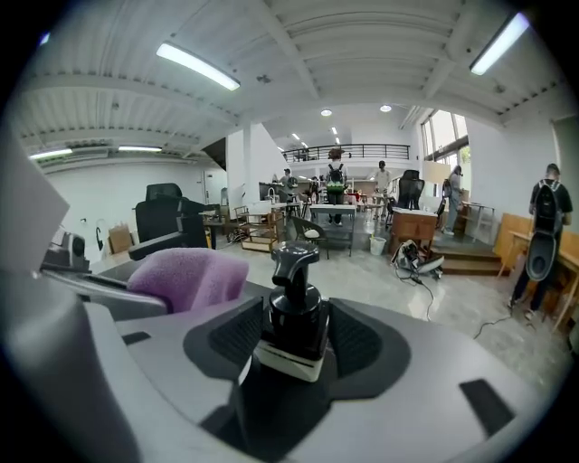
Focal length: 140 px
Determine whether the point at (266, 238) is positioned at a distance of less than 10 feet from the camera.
yes
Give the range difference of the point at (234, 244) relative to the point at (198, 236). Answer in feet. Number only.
8.1
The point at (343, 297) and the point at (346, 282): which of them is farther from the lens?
point at (346, 282)
